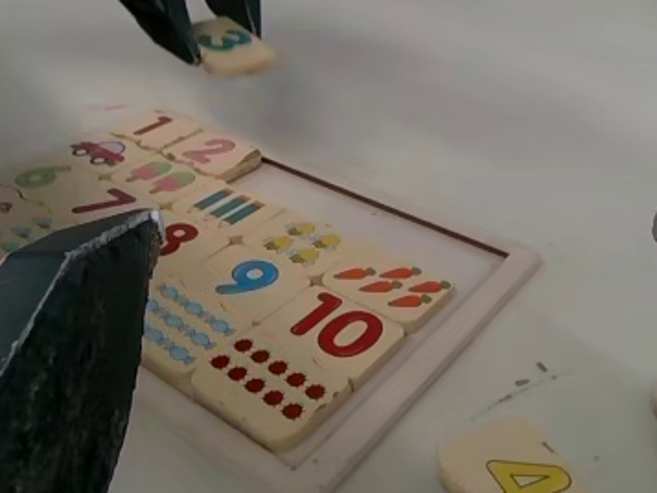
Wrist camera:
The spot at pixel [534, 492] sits 7 inches from the camera.
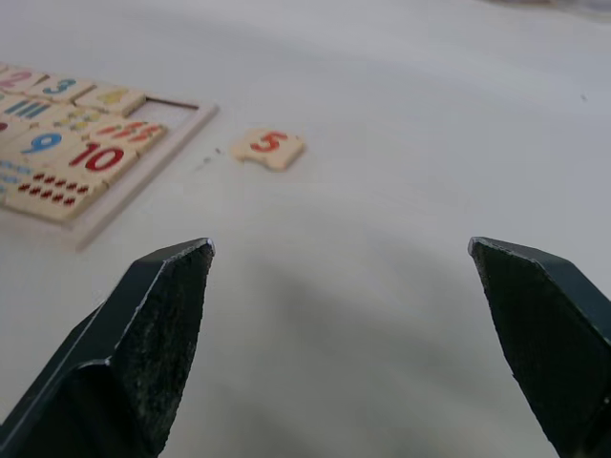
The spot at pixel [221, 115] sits 9 inches from the camera.
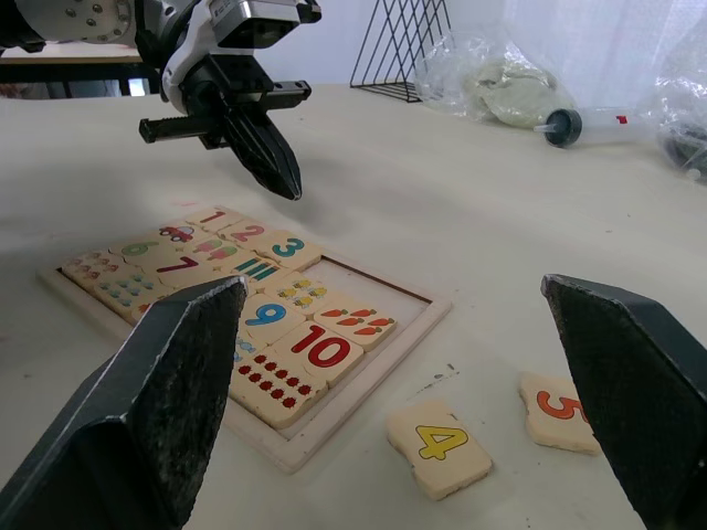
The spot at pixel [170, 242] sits 11 inches from the camera.
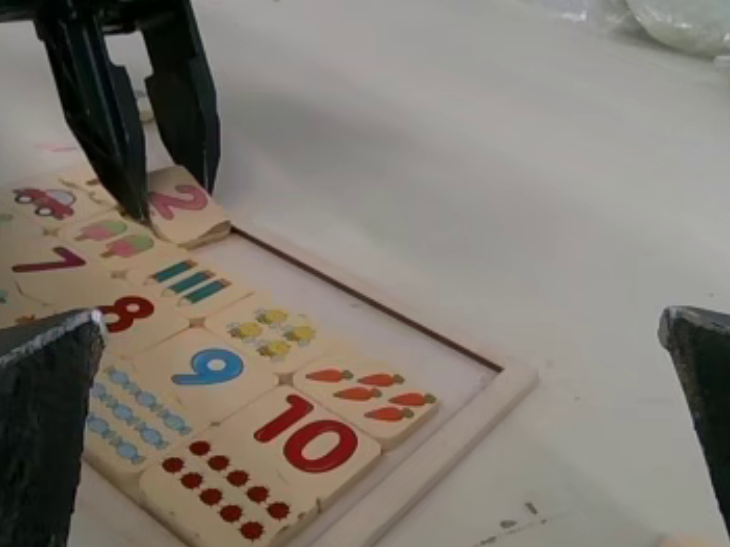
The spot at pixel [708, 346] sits 4 inches from the camera.
